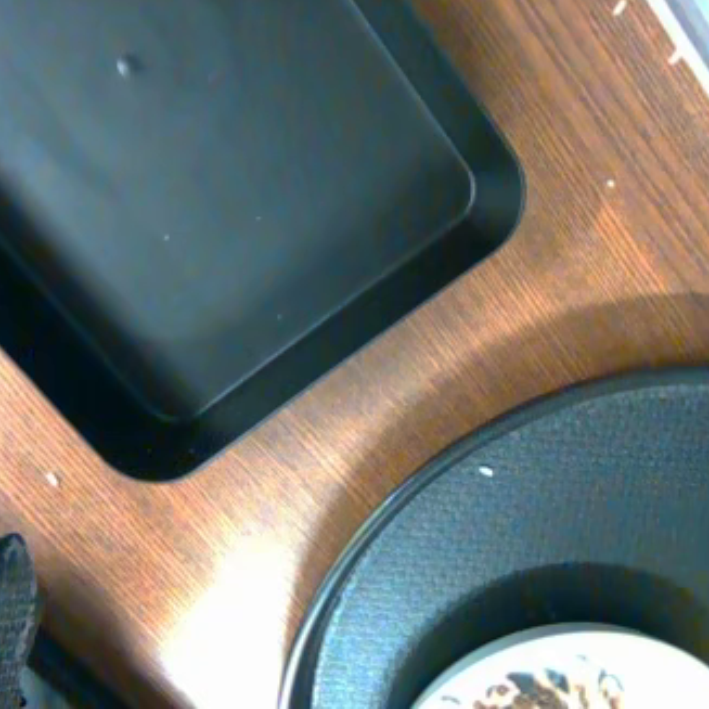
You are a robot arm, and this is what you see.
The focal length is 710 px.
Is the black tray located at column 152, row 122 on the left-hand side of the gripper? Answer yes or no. Yes.
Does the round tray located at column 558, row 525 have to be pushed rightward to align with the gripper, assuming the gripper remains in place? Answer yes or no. No.
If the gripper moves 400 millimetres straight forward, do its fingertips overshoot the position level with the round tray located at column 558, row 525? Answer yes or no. Yes.
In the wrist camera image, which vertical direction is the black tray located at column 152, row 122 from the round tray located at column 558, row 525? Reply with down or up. Up.
